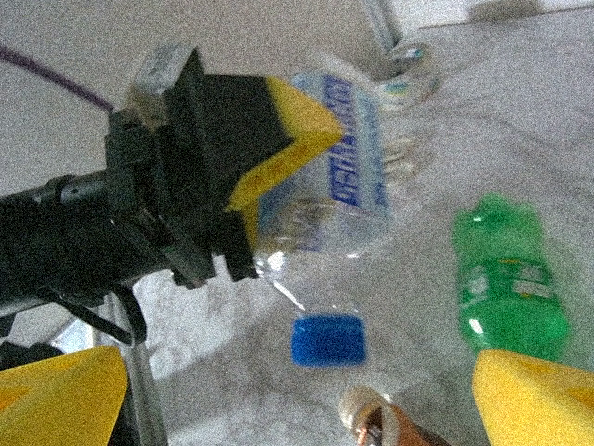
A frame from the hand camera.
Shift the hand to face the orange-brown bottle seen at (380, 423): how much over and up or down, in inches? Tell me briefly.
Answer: 2.0 inches right and 5.3 inches down.
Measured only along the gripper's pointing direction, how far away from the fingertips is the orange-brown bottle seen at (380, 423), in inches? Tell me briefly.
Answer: Still 3.4 inches.
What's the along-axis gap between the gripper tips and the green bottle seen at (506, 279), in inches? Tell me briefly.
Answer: About 4.7 inches, forward only.
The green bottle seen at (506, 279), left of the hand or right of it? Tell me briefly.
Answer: Easy: right.
